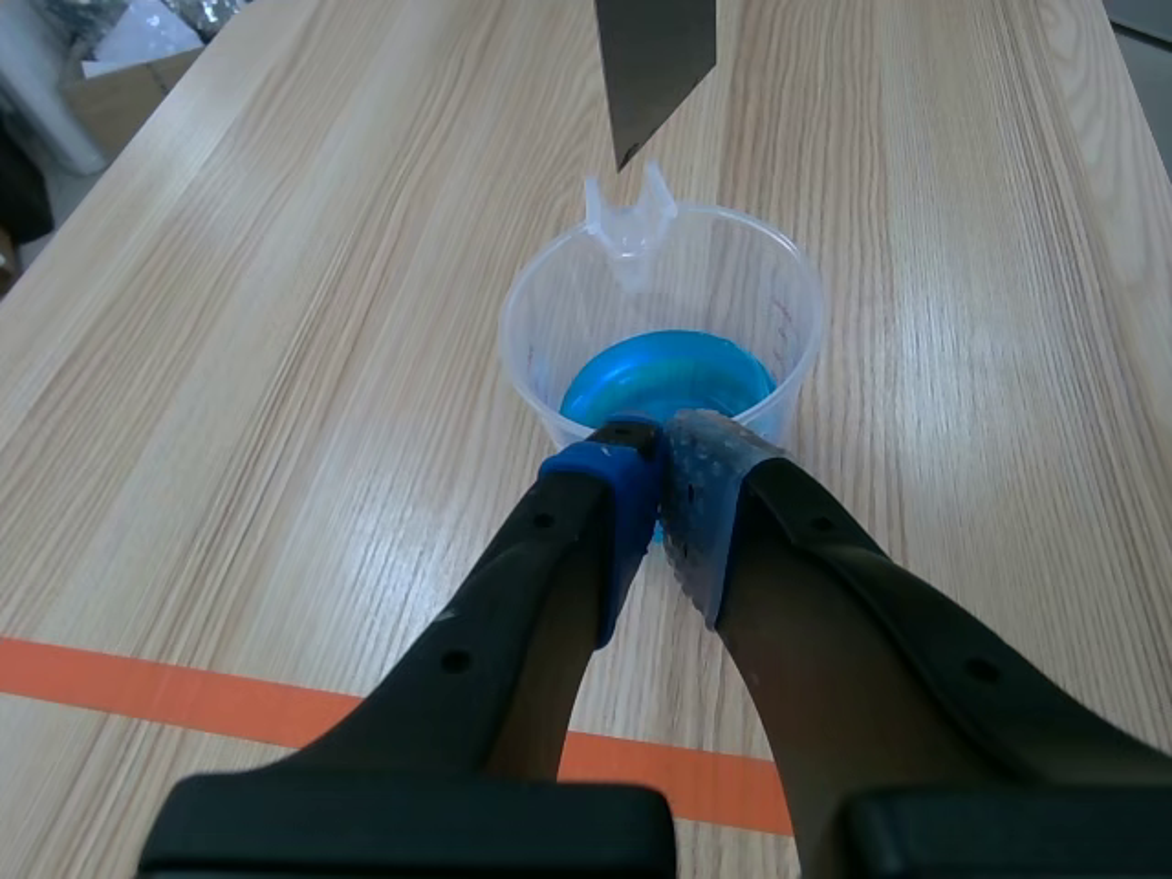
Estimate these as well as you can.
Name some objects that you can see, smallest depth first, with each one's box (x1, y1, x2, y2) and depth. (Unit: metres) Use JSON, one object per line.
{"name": "orange tape strip", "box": [0, 637, 793, 835], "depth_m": 0.213}
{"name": "clear plastic cup", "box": [500, 163, 822, 449], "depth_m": 0.241}
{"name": "cardboard box", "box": [60, 49, 201, 159], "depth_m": 1.776}

